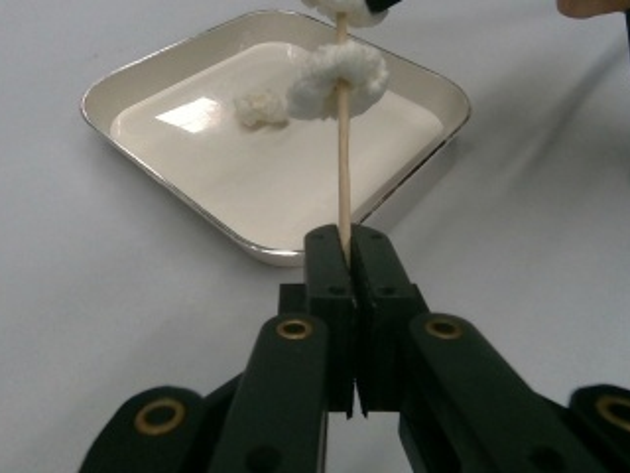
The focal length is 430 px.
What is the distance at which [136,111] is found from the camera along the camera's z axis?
0.220 metres

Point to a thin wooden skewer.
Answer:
(343,168)

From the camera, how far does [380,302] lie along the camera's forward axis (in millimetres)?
75

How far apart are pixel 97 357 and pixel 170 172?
8.9cm

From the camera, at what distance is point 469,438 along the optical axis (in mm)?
52

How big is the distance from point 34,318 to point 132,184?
0.071 metres

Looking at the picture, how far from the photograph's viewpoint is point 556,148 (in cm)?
22.8

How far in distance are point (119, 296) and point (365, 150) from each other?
13.0 centimetres

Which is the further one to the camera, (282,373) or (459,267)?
(459,267)

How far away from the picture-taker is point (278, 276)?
165mm

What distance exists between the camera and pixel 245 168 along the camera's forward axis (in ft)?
0.652

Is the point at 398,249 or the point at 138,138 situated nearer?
the point at 398,249

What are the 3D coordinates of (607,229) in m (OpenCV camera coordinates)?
(0.130, -0.003, 0.194)

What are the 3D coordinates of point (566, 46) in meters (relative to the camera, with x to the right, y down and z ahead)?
(0.173, -0.132, 0.301)

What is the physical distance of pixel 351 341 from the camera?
0.079 metres

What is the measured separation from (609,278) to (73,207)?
0.737ft

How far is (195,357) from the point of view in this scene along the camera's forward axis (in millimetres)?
143

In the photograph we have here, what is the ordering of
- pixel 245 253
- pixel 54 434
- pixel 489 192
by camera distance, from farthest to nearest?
pixel 489 192, pixel 245 253, pixel 54 434

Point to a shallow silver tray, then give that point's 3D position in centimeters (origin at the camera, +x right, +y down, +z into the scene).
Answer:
(126, 79), at (-9.6, -8.0, 21.4)
